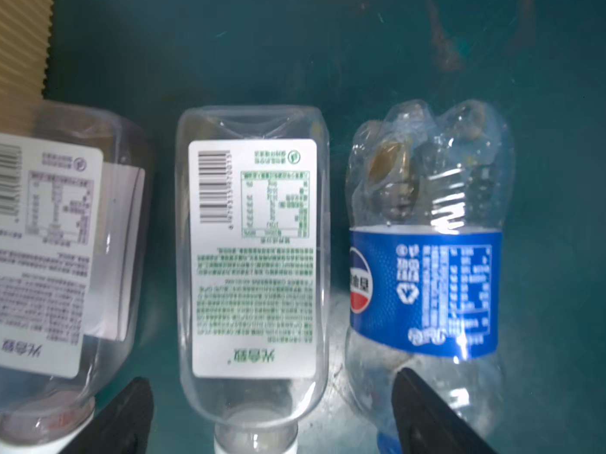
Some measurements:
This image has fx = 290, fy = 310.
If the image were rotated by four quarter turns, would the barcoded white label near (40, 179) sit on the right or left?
left

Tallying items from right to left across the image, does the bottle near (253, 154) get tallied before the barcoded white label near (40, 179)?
yes

